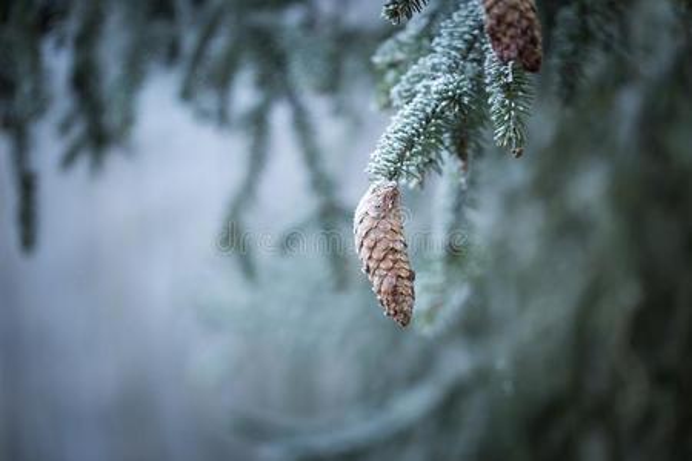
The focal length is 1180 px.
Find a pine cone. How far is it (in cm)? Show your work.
Pixel: (385, 249)
Edge pixels: (372, 185), (400, 325)
Apparent span = √((400 − 372)² + (325 − 185)²) = 143 px
Physical span ≈ 9.7 cm
Depth = focal length × physical span ÷ apparent span = 1180 × 9.7 ÷ 143 = 80.0 cm
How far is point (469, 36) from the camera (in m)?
0.900
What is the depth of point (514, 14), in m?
0.743
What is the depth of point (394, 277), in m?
0.796
